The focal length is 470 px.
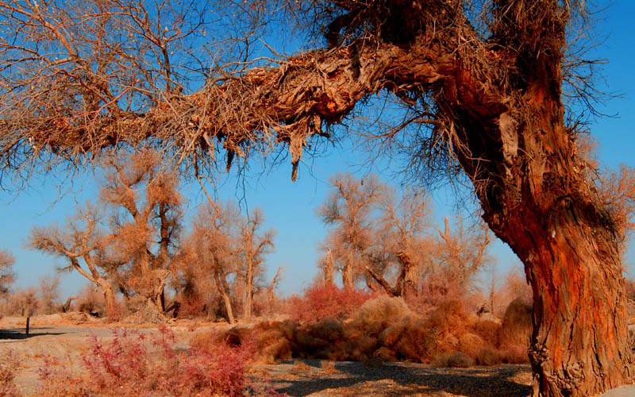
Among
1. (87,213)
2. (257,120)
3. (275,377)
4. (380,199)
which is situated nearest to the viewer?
(257,120)

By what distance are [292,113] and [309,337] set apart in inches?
439

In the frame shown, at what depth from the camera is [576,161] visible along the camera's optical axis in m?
5.52

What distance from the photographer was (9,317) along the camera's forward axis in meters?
35.8

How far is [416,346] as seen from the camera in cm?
1250

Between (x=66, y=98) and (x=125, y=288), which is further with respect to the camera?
(x=125, y=288)

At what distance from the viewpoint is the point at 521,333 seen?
12.1 metres

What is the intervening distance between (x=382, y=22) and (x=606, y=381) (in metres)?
4.36

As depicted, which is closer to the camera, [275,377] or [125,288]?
[275,377]

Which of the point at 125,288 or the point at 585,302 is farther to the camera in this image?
the point at 125,288

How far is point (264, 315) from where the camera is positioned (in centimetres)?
3775

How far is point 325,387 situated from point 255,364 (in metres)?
4.72

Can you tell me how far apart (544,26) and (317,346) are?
11.4 meters

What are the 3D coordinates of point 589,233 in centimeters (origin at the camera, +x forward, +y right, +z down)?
(496, 289, 37)

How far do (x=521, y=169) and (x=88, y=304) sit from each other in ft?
137

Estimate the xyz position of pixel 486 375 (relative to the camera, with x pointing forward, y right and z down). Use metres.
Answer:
(8.41, 3.05, 3.19)

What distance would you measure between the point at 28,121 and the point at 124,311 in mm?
30985

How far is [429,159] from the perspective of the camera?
7199 mm

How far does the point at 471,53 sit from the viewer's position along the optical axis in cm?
516

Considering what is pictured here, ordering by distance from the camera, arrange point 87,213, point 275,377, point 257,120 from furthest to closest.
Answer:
1. point 87,213
2. point 275,377
3. point 257,120

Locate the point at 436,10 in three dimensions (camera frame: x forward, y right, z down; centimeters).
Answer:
(516, 131, -207)

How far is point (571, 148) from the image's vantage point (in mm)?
5398

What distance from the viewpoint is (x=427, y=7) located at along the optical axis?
5.11 metres
